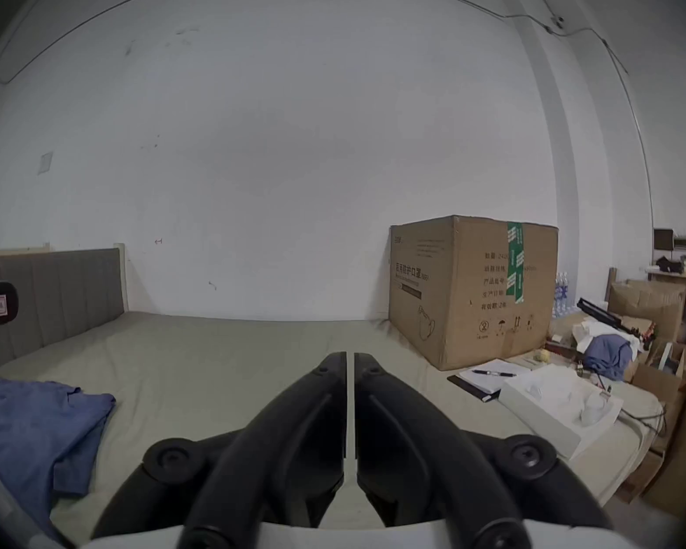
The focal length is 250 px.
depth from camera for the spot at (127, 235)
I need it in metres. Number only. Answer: 1.057
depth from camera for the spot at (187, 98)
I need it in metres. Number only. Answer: 1.005
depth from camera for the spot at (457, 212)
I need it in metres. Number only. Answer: 1.302
